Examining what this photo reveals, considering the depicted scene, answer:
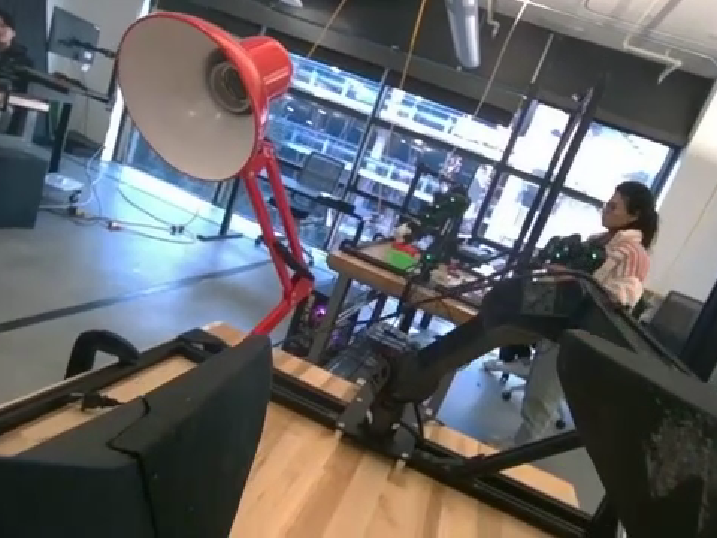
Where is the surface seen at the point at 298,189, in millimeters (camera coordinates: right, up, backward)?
(-624, 830, -5079)

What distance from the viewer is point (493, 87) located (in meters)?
4.686

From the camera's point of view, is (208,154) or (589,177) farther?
(589,177)

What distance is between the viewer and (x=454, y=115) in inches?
185.89

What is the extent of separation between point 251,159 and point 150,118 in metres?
0.094

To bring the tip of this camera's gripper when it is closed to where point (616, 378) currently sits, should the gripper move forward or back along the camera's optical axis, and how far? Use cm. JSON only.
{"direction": "back", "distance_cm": 2.5}

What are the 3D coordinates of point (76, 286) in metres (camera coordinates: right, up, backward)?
(-1.777, -0.110, -3.112)

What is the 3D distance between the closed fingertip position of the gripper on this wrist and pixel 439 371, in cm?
59.3

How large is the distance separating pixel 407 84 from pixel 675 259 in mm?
3045

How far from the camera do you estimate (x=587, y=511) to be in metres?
0.757

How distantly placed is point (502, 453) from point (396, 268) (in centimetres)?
152.5

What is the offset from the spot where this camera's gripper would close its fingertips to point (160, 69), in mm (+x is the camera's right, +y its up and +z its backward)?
(-171, 179, -281)

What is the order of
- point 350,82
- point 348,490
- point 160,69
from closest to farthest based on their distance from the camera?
1. point 160,69
2. point 348,490
3. point 350,82

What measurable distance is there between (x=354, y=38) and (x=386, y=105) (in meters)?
0.783

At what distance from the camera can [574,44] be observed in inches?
178.62

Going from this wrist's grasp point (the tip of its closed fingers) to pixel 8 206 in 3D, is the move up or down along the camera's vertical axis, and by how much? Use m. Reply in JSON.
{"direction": "up", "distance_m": 0.469}

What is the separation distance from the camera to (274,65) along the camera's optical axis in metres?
0.423

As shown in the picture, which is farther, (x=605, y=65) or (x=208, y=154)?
(x=605, y=65)

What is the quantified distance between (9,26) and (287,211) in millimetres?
4470

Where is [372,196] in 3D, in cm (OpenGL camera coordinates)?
(14.2, 70.2, -471.2)

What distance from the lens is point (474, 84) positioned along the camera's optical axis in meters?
4.697

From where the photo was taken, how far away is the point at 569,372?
0.331 ft

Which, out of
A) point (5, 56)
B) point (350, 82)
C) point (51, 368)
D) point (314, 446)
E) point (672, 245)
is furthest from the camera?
point (350, 82)

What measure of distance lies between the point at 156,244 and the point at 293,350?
7.520 ft

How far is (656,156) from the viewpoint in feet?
14.485

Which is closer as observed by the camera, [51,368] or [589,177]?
[51,368]

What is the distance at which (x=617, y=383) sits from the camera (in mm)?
83
